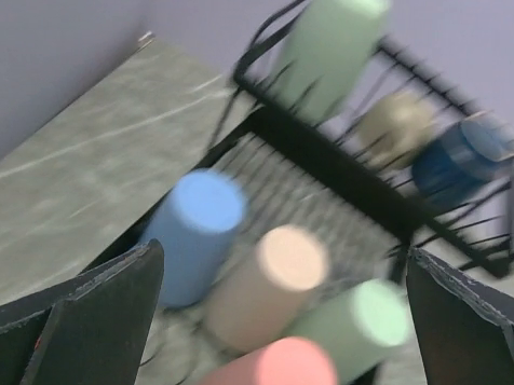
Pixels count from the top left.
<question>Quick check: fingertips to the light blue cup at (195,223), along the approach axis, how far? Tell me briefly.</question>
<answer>About 11.4cm, forward only.</answer>
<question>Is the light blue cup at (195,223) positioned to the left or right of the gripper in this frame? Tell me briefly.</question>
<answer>My answer: left.</answer>
